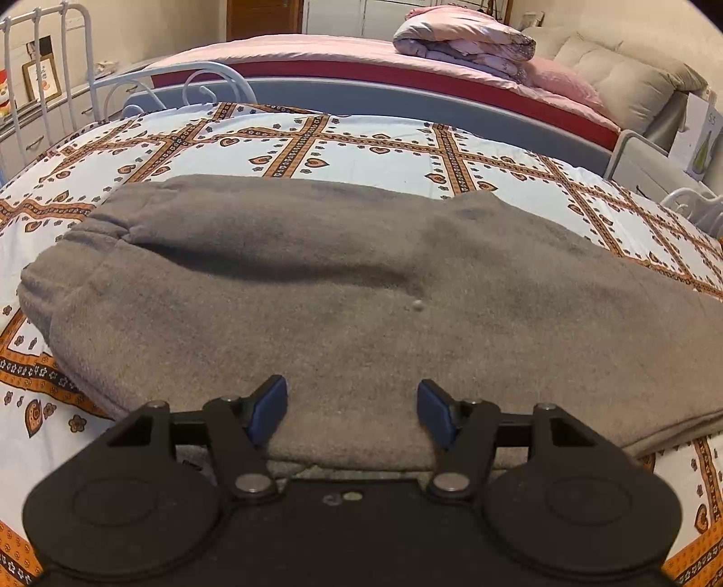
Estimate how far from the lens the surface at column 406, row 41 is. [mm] 937mm
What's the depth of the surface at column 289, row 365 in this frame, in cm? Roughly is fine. 16cm
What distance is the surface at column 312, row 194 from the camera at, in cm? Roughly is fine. 25cm
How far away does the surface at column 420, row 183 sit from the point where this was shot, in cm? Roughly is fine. 34cm
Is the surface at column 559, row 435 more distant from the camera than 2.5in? yes
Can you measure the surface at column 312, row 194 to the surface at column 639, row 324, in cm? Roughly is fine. 31cm
